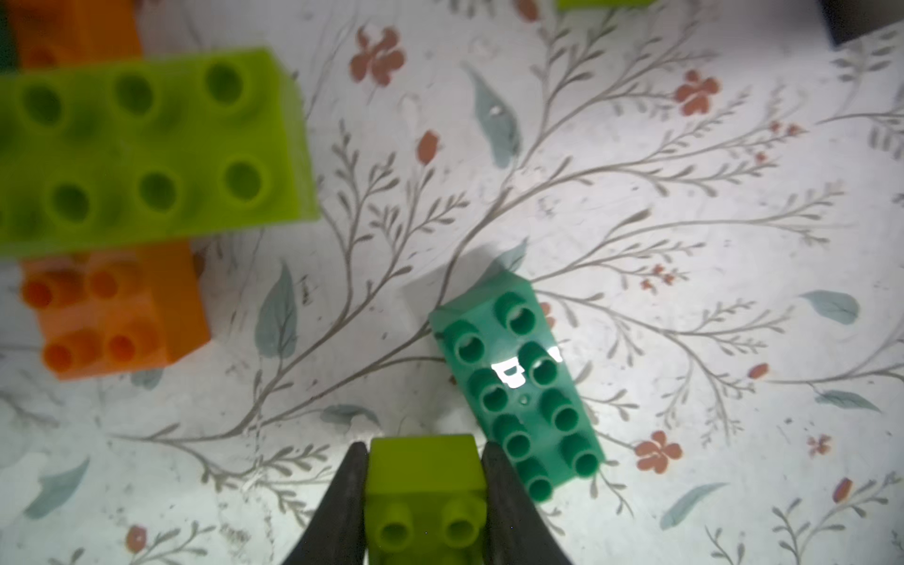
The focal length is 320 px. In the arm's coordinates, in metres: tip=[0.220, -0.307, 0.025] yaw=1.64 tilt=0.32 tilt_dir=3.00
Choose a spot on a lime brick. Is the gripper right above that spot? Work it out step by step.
Lime brick: at (423, 481)
Spot straight below the gripper: (430, 458)
Gap right in the picture ≈ -0.002 m
Gap up in the picture ≈ 0.008 m, after correcting for the viewing angle (in raw pixels, the point is below the landing spot)
Picture right, in the arm's axes = (cos(yaw), sin(yaw)) = (cos(1.64), sin(1.64)) = (-0.069, 0.998)
Picture up, in the arm's axes = (-sin(yaw), cos(yaw)) = (-0.998, -0.069)
Move = gap right · picture right + gap up · picture up = -0.002 · (-0.069, 0.998) + 0.008 · (-0.998, -0.069) = (-0.008, -0.003) m
Goal = tip + move = (0.220, -0.307) + (-0.008, -0.003) = (0.212, -0.310) m
Length of the move = √((-0.008)² + (-0.003)²) = 0.009 m
Lined up (within 0.02 m)? 0.009 < 0.02, so yes
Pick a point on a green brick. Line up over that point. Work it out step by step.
Green brick: at (518, 391)
Spot straight below the gripper: (430, 458)
Gap right in the picture ≈ 0.026 m
Gap up in the picture ≈ 0.019 m
Picture right, in the arm's axes = (cos(yaw), sin(yaw)) = (cos(1.64), sin(1.64)) = (-0.069, 0.998)
Picture up, in the arm's axes = (-sin(yaw), cos(yaw)) = (-0.998, -0.069)
Move = gap right · picture right + gap up · picture up = 0.026 · (-0.069, 0.998) + 0.019 · (-0.998, -0.069) = (-0.021, 0.025) m
Goal = tip + move = (0.220, -0.307) + (-0.021, 0.025) = (0.199, -0.282) m
Length of the move = √((-0.021)² + 0.025²) = 0.033 m
Lined up to begin with (within 0.02 m)? 0.033 ≥ 0.02, so no
